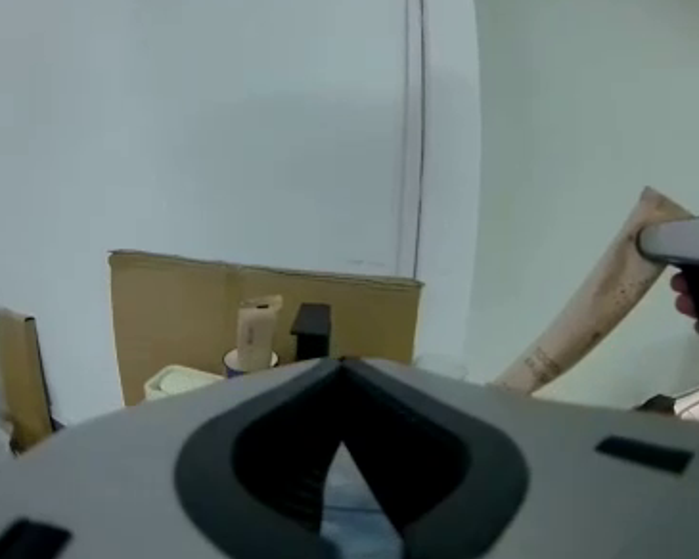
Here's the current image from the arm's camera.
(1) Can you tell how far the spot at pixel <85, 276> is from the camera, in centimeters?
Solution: Approximately 53.9 centimeters.
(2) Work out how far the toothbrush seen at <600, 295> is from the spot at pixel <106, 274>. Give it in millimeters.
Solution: Approximately 809 millimeters.
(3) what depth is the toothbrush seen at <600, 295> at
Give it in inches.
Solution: Approximately 7.2 inches.
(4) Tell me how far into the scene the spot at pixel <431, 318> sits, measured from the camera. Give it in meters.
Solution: Approximately 0.487 meters.
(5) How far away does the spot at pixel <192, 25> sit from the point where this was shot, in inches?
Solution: Approximately 16.0 inches.
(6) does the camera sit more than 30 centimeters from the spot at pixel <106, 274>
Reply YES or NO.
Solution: YES.
